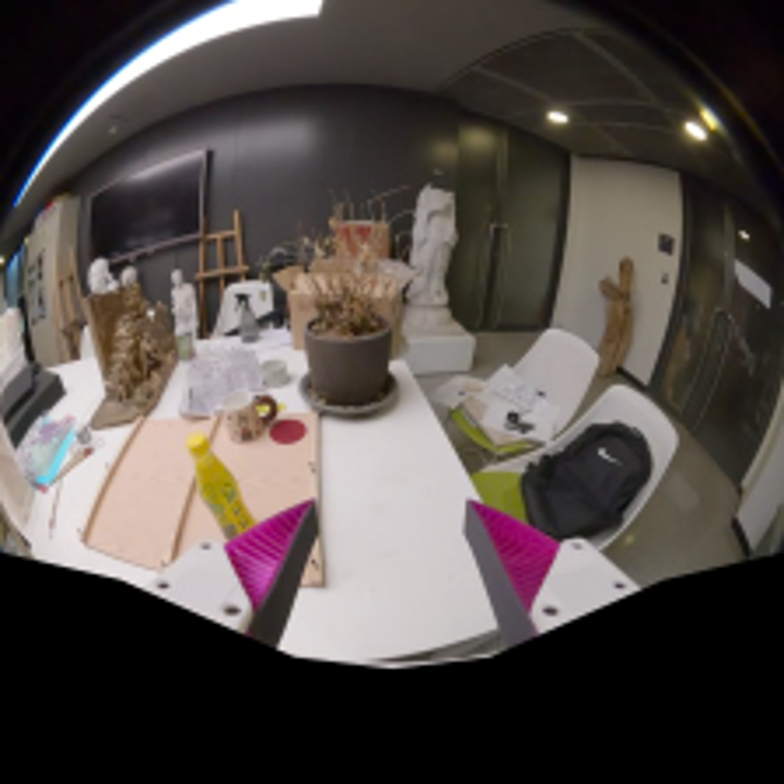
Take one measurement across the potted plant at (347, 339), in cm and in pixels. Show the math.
Real span ≈ 20.1 cm
Edge pixels: (306, 339), (390, 339)
Span in the image = 390 − 306 = 84 px
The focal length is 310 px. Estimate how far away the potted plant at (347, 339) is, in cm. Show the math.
Distance from the camera = focal length × real span / span in the image = 310 × 20.1 / 84 = 74.2 cm
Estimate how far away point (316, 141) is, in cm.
191.6
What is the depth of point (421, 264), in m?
2.348
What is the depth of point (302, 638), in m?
0.311
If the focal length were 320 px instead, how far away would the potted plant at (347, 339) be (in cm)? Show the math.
Distance from the camera = focal length × real span / span in the image = 320 × 20.1 / 84 = 76.6 cm
